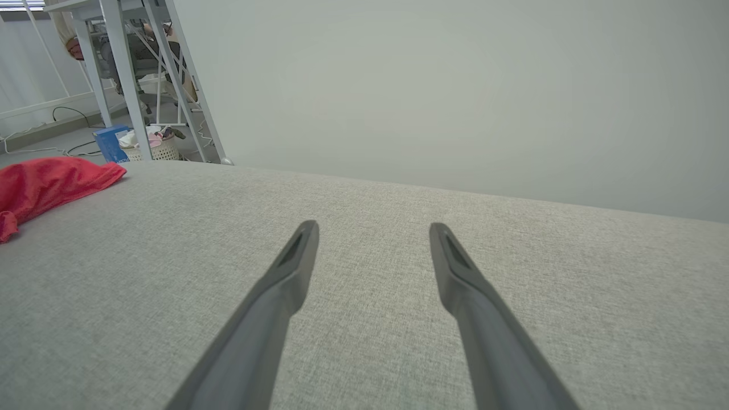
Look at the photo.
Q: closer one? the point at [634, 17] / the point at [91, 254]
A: the point at [91, 254]
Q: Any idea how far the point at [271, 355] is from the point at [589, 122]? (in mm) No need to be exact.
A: 498 millimeters
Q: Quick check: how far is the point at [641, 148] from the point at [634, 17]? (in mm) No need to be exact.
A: 174 millimeters
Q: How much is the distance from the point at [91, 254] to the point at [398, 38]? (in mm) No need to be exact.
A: 467 millimeters
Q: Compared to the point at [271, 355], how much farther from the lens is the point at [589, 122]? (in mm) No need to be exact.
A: 324 millimeters
